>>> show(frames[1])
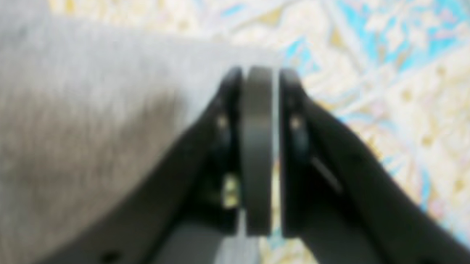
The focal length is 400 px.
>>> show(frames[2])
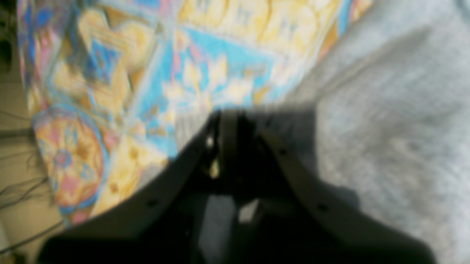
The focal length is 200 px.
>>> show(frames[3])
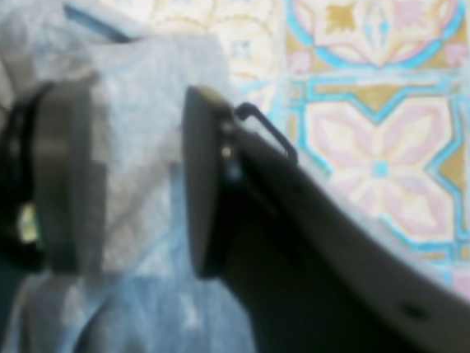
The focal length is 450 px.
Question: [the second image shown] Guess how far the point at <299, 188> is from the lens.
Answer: Roughly 6.4 cm.

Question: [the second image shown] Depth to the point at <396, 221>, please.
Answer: 10.0 cm or so.

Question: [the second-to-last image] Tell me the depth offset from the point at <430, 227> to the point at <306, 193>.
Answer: Roughly -3.4 cm.

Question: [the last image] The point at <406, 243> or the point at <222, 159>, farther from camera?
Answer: The point at <406, 243> is farther.

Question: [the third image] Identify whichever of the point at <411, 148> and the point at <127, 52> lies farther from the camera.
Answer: The point at <411, 148> is more distant.

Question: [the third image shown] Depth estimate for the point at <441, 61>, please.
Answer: 23.4 cm or so.

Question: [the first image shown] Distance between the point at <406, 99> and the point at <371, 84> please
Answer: The distance is about 2.5 cm.

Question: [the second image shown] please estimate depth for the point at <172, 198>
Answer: It's roughly 5.9 cm from the lens.

